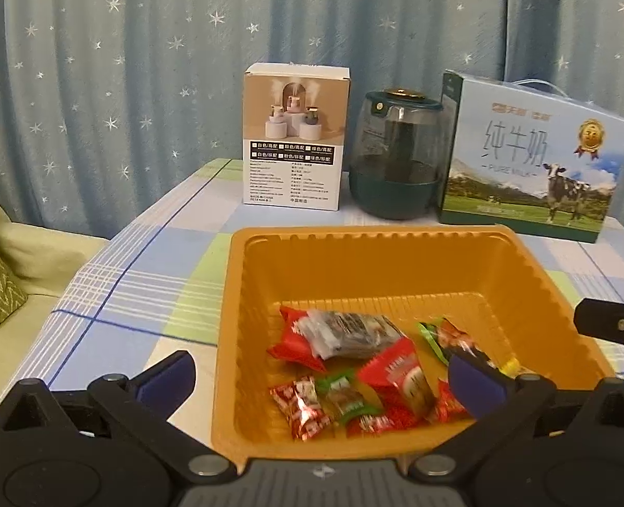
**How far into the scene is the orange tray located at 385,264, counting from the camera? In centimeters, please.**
~35.5 cm.

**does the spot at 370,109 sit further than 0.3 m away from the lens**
Yes.

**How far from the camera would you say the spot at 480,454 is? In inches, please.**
~2.4 in.

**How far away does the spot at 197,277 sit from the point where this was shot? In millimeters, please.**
~391 mm.

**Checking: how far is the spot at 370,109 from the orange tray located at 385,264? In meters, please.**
~0.218 m.

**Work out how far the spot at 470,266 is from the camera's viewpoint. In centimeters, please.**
~36.4 cm.

